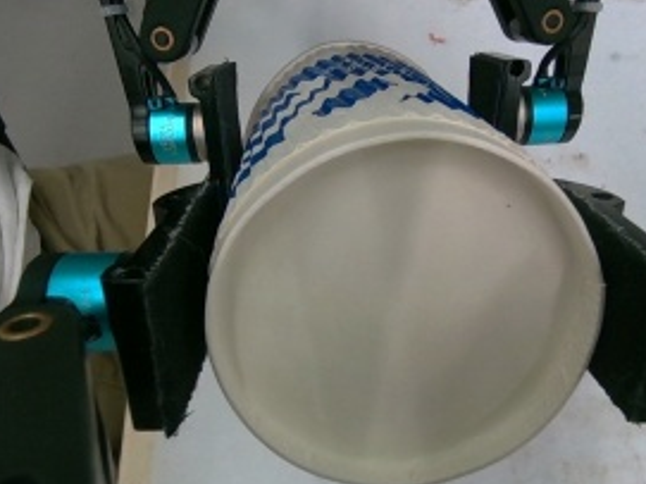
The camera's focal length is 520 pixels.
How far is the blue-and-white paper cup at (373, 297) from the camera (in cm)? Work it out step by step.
Physical size: about 6.2 cm
Edges: (262, 437), (501, 137)
Size in pixels = sqrt((501 - 262)^2 + (437 - 137)^2) = 384 px
Distance = focal length * physical size / size in pixels = 520 * 6.2 / 384 = 8.4 cm
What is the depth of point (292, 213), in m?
0.07
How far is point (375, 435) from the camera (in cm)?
9.0
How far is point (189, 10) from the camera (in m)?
0.11
